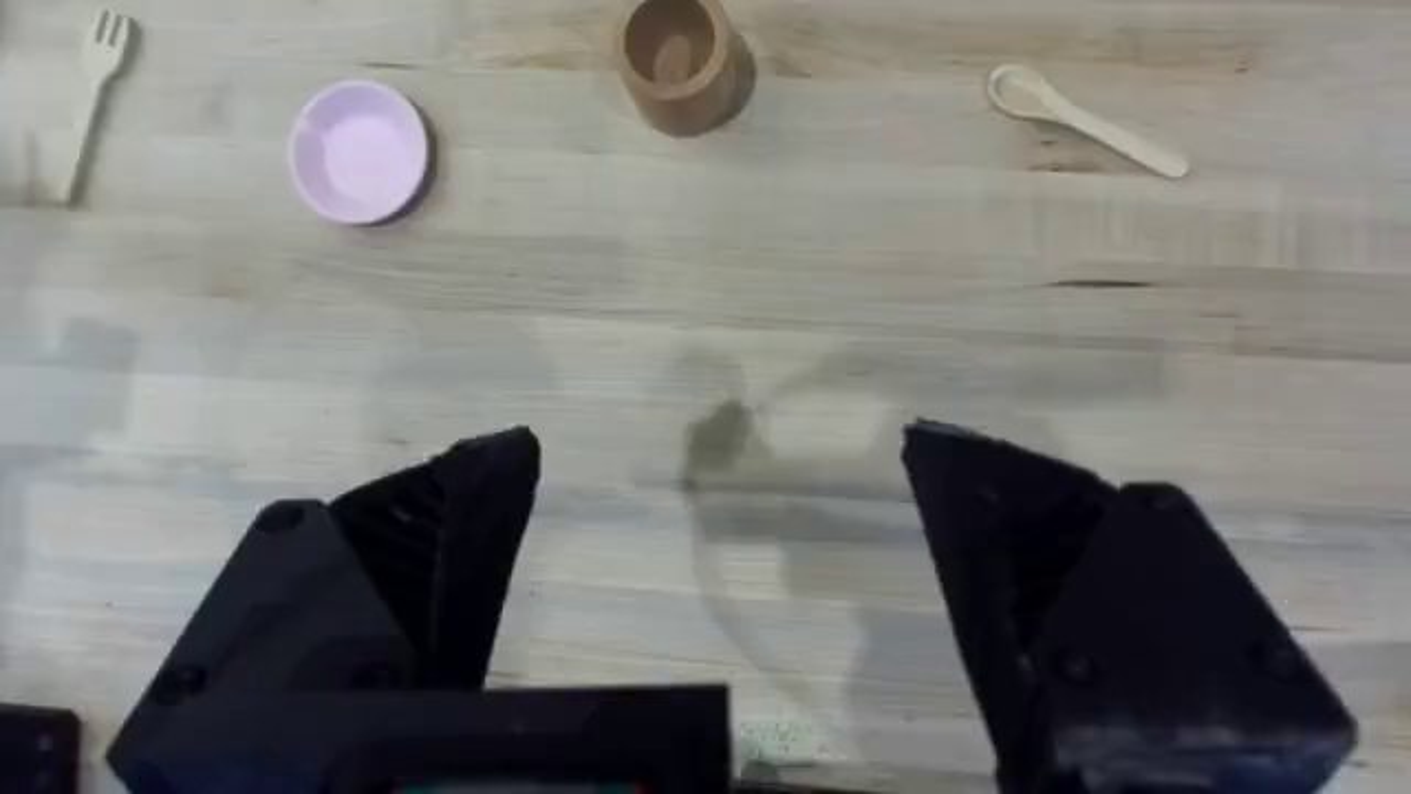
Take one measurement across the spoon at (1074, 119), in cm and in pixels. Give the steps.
True size ≈ 11.3 cm
Edges: (988, 76), (1185, 175)
Size in pixels = √((1185 - 988)² + (175 - 76)²) = 220 px
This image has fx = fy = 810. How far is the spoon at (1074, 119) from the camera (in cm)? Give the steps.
Distance from the camera = focal length · true size / size in pixels = 810 · 11.3 / 220 = 41.6 cm
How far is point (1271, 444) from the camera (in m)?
0.415
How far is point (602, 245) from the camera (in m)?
0.442
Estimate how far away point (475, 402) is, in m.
0.447
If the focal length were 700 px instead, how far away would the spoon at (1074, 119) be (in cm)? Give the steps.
Distance from the camera = focal length · true size / size in pixels = 700 · 11.3 / 220 = 36.0 cm
